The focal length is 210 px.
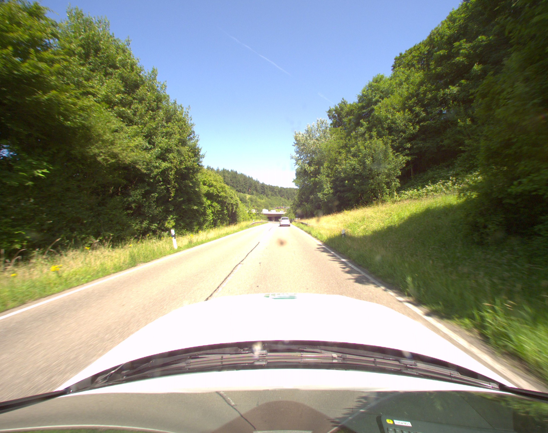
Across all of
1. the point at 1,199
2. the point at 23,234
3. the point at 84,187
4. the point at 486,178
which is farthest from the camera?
the point at 84,187

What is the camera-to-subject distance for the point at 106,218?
29.5ft

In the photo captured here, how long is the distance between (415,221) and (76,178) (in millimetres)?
13749

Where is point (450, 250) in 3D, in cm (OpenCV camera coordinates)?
(528, 106, 626)

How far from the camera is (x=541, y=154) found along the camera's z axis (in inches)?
197

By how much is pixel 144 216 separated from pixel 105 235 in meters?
3.01

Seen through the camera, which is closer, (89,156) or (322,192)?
(89,156)

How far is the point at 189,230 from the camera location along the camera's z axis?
644 inches

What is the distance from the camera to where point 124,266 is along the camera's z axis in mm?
6387

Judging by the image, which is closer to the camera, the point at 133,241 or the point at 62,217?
the point at 62,217

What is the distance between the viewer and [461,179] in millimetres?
6981

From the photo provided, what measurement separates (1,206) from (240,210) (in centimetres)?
3222

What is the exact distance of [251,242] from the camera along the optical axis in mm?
12620

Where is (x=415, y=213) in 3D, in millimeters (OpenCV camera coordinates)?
(7374, -98, 10996)

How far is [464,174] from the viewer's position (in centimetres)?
692

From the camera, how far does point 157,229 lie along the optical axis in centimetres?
1339

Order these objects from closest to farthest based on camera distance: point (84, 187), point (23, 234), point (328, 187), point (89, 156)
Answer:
point (23, 234)
point (89, 156)
point (84, 187)
point (328, 187)

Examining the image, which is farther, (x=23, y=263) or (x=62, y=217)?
(x=62, y=217)

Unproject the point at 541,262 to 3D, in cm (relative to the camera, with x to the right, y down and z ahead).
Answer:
(572, 100, 444)

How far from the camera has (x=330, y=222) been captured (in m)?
23.4

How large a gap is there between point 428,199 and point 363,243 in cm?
883

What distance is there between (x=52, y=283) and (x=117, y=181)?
6.04 m

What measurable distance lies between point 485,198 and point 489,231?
1.02 metres
